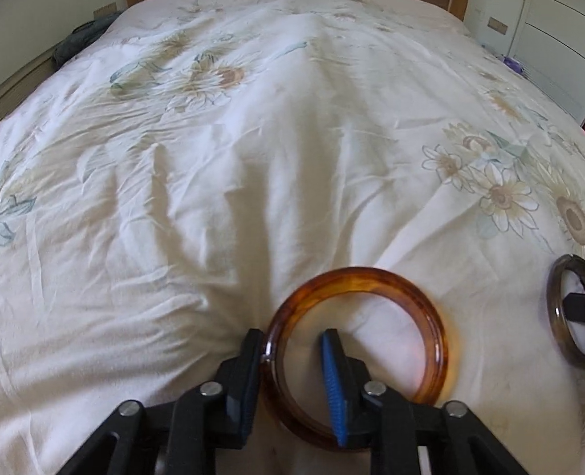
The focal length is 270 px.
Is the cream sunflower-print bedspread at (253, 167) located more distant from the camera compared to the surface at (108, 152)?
No
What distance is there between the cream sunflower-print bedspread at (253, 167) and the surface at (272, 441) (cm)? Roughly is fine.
11 centimeters
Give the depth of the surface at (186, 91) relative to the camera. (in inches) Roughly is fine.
8 inches
